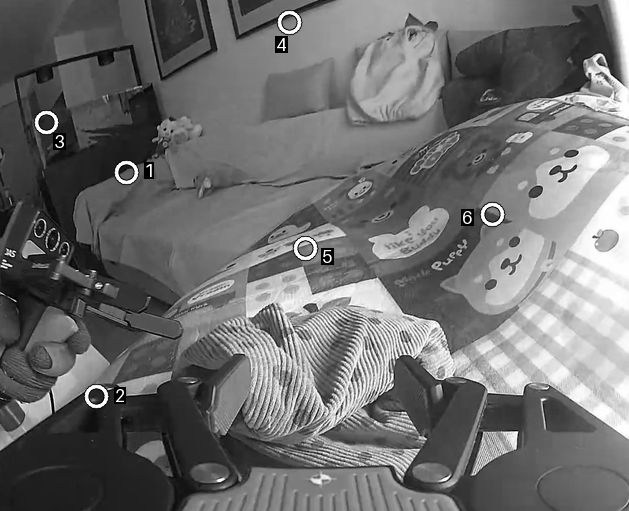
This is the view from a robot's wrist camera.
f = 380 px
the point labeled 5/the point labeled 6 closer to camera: The point labeled 6.
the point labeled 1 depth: 2.223 meters.
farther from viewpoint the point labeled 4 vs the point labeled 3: The point labeled 3.
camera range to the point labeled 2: 0.076 meters.
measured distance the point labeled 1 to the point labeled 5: 2.041 meters.
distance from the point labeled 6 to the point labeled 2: 0.517 meters.
